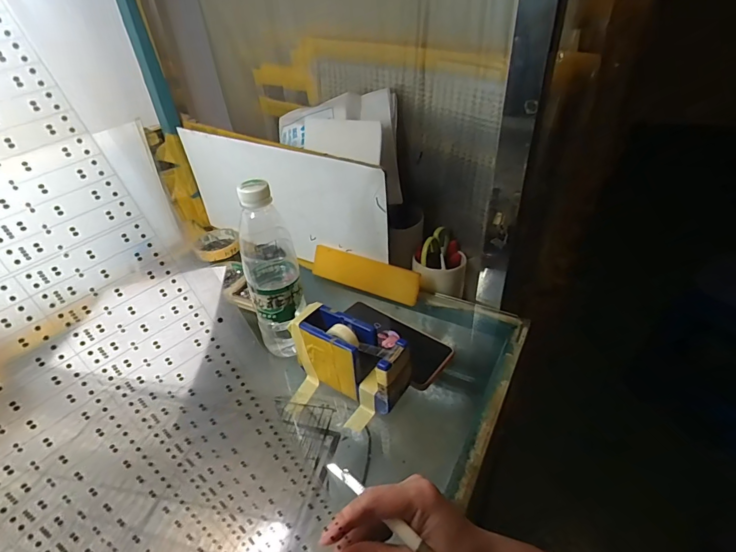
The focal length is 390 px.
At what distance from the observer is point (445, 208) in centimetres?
64.9

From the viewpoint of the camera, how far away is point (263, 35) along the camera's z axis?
2.374 ft

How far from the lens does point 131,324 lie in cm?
20.5

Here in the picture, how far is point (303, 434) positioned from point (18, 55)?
0.376 metres

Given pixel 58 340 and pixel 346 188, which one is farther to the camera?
pixel 346 188

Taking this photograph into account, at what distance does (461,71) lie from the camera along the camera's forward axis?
0.530 m

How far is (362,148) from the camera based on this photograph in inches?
23.79

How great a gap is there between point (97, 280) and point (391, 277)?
0.446 m

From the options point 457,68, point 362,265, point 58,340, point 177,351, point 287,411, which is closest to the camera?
point 58,340

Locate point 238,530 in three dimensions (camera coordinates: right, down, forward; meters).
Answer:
(-0.079, 0.154, 0.239)

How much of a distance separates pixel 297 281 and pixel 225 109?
0.639 m

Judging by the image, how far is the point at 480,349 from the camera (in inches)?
25.19

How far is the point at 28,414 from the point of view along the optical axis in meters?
0.181

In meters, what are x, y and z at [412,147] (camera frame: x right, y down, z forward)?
(0.073, -0.210, 0.641)

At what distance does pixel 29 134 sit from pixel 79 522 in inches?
7.25

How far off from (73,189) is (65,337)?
7.1 cm

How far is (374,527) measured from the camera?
0.944ft

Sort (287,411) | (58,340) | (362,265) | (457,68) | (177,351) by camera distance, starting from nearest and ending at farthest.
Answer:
(58,340), (177,351), (287,411), (457,68), (362,265)

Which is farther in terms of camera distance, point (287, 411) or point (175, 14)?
point (175, 14)

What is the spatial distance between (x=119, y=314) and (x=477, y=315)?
0.493 m

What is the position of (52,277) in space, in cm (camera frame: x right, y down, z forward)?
(-14.9, 0.1, 18.7)

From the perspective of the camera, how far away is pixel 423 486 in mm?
295

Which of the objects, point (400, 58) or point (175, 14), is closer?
point (400, 58)
